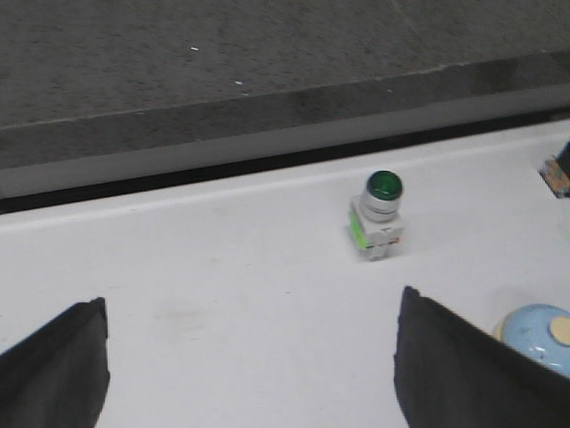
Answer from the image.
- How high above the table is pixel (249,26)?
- About 0.095 m
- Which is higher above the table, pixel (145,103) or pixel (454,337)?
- Pixel (454,337)
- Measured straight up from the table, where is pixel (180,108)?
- About 0.093 m
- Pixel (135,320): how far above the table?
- About 0.000 m
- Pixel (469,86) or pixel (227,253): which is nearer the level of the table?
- Pixel (227,253)
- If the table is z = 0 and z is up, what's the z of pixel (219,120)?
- About 0.076 m
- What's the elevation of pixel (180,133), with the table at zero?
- About 0.069 m
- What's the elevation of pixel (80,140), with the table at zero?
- About 0.075 m
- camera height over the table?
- About 0.341 m
